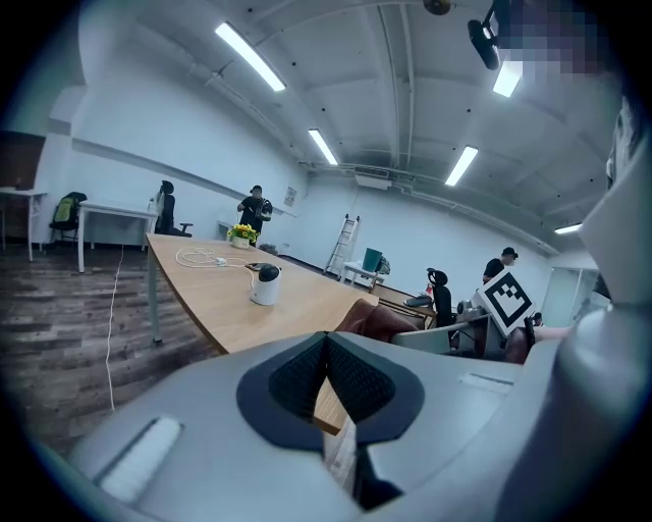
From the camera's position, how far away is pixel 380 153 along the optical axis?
10.484 feet

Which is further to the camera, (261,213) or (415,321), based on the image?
(261,213)

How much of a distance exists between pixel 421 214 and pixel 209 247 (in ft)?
14.470

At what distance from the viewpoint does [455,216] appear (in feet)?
10.596

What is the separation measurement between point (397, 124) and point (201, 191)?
3.668 metres

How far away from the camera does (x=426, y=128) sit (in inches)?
80.90

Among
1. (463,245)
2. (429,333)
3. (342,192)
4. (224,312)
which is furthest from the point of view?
(342,192)

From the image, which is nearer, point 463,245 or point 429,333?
point 429,333

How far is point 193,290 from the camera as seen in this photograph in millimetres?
338

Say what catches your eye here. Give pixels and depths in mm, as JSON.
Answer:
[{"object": "worktop", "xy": [214, 302], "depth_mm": 330}, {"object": "cloth", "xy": [382, 321], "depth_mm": 192}]

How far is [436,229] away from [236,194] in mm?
4856

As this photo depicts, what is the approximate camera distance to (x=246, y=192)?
10.069 feet

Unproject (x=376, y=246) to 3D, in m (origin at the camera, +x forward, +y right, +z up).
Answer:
(4.007, 1.383, 0.299)

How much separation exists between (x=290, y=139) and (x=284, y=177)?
3.531 ft

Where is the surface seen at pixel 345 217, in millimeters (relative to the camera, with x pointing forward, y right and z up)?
(4323, 603, 1141)

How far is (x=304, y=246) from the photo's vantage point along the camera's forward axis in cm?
480.1

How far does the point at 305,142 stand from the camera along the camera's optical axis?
11.045 ft

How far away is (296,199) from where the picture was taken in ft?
15.379
